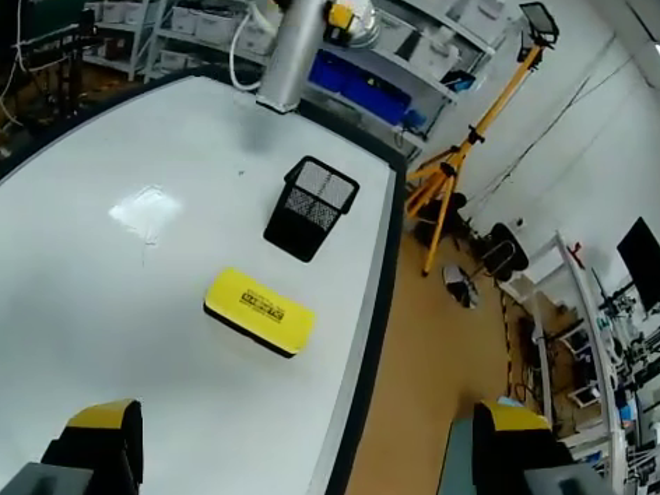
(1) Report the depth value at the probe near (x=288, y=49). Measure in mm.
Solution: 282
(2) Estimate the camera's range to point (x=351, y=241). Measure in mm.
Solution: 450
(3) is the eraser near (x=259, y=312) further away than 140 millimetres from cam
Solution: yes
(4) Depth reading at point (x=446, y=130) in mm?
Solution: 2123
